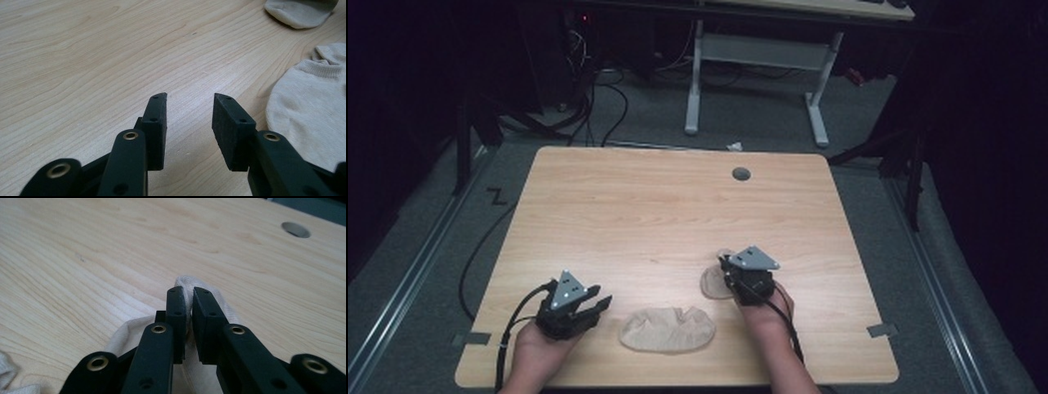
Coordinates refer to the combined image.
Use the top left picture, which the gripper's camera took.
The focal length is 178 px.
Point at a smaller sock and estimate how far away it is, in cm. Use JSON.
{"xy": [299, 12], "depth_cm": 24.1}
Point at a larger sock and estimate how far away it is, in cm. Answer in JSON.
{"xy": [301, 110], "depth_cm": 15.7}
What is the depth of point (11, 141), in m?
0.145
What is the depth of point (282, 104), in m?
0.161
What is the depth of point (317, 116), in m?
0.155
